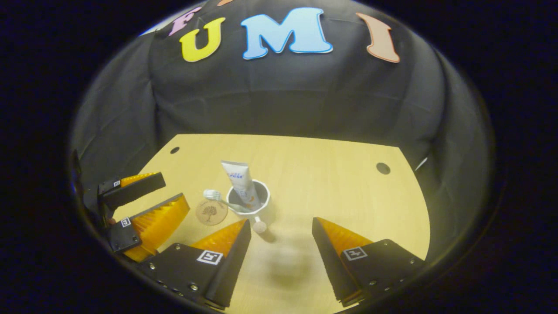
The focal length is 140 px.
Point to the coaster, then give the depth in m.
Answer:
(211, 212), 0.313 m

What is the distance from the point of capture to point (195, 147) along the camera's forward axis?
0.560 meters

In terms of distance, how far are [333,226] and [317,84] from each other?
518 mm

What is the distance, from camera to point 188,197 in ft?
1.150

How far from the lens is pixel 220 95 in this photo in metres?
0.540

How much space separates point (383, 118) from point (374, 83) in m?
0.178

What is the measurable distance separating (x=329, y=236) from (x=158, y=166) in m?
0.707

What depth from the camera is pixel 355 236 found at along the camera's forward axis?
9.1 centimetres

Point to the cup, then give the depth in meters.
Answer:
(261, 196), 0.286 meters

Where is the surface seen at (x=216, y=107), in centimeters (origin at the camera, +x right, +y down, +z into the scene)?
(-30.8, -29.6, 58.8)

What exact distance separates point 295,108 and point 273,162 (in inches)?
10.84

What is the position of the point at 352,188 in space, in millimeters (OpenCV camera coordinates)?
(201, 88, 346)

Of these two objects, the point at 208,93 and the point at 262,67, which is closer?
the point at 262,67

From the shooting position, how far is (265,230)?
0.634 feet

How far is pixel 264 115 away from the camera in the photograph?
0.587m

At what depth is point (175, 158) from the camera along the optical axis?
0.503 meters

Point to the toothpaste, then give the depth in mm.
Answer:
[238, 177], 210 mm

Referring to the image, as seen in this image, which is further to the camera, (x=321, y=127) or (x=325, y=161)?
(x=321, y=127)

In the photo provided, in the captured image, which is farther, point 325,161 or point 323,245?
point 325,161

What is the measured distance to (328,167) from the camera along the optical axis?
0.417 m
